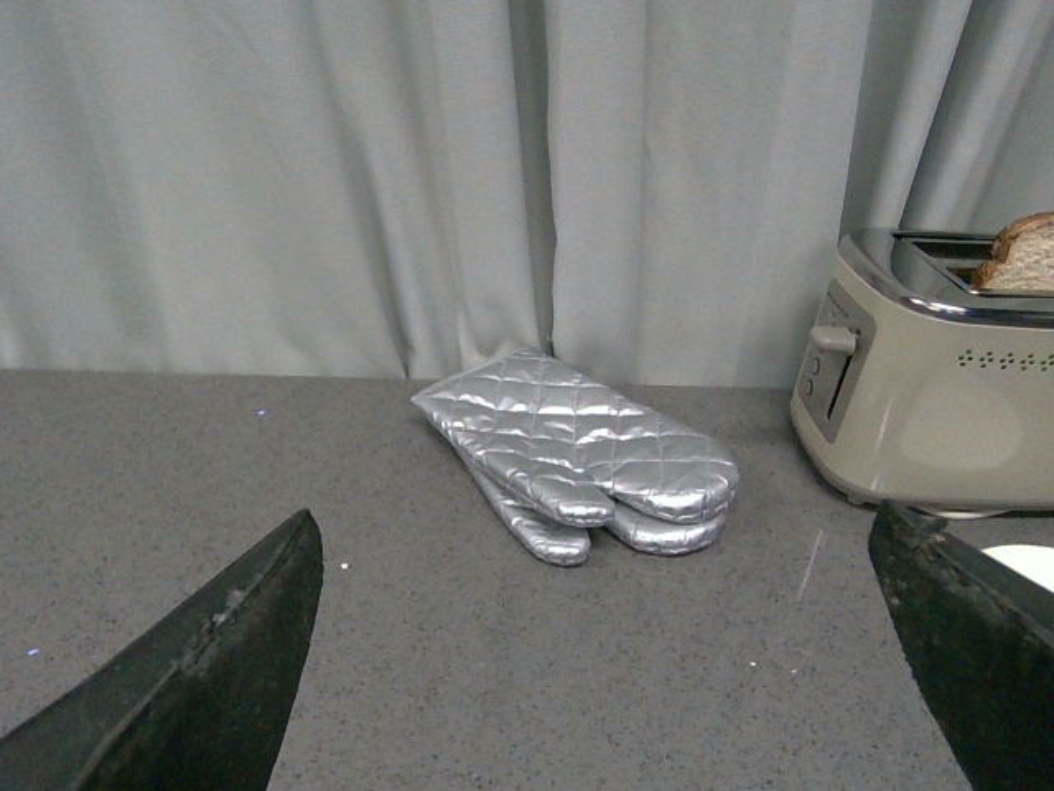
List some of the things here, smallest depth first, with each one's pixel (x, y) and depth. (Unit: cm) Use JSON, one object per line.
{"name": "bread slice", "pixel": [1023, 252], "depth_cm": 45.0}
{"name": "beige toaster", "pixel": [916, 384], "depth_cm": 45.8}
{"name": "silver oven mitt", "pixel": [552, 542], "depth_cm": 47.3}
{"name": "silver oven mitt", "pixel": [572, 450], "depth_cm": 54.5}
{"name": "white curtain", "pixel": [636, 190], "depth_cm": 56.7}

